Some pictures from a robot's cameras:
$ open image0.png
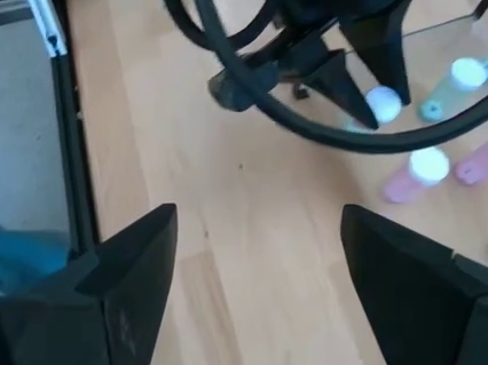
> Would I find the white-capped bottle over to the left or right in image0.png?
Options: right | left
right
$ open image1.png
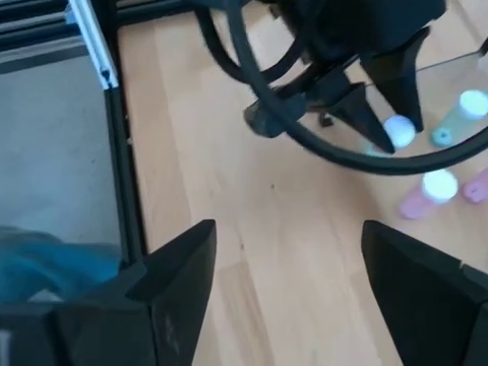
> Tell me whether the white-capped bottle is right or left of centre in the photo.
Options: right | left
right
